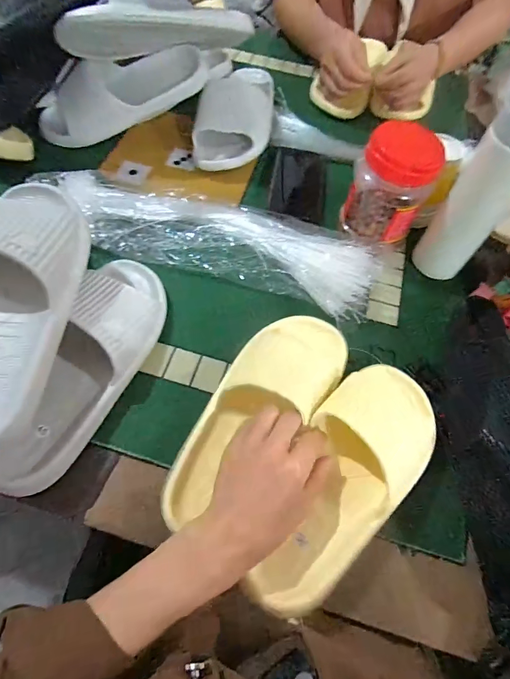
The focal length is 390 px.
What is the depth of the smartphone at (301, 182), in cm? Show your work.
Edge pixels: (298, 150), (298, 219)
Actual span across the line of sight ≈ 10.1 cm
Apparent span = 219 - 150 = 69 px
Distance from the camera = focal length × actual span / apparent span = 390 × 10.1 / 69 = 57.1 cm
